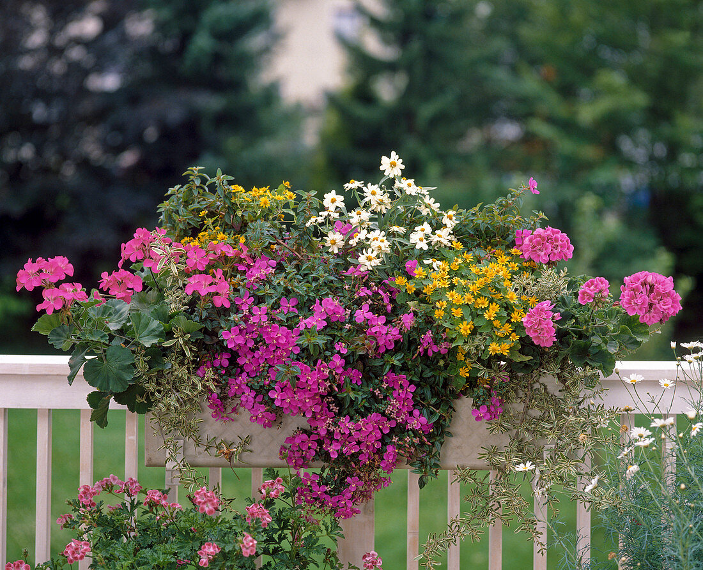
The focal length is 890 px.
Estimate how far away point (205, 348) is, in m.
1.592
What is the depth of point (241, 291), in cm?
153.2
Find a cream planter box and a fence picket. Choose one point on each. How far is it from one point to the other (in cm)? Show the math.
Cream planter box: at (280, 431), depth: about 159.0 cm
Fence picket: at (43, 487), depth: about 170.9 cm
Gap in the image plane: about 48.4 cm
Depth gap = 170.9 - 159.0 = 11.9 cm
Total distance = sqrt(gap in the image plane^2 + depth gap^2) = sqrt(48.4^2 + 11.9^2) = 49.8 cm
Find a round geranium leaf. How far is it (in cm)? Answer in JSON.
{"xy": [110, 370], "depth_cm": 147.1}
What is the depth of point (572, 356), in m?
1.523
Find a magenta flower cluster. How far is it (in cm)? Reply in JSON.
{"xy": [649, 297], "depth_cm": 153.1}
